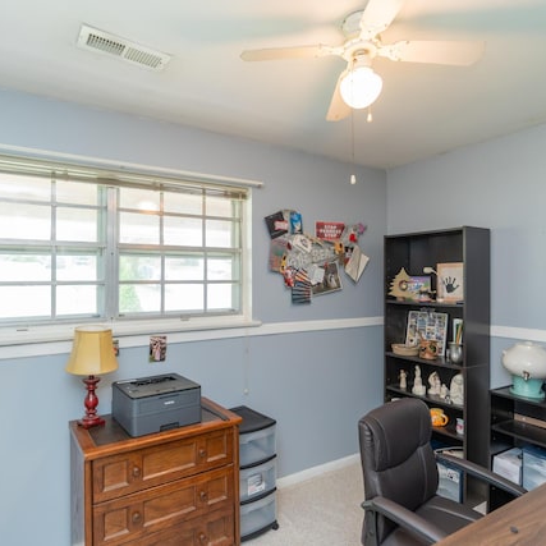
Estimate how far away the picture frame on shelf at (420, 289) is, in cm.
298.6
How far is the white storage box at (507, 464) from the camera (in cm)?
237.1
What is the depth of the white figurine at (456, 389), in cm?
272.9
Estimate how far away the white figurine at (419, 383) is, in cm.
295.9
